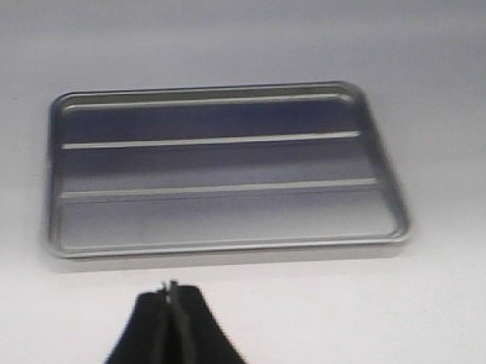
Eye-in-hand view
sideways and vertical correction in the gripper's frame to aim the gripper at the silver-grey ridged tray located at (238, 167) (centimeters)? 5 right; 8 down
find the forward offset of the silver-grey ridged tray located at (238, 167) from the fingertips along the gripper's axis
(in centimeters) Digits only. 30
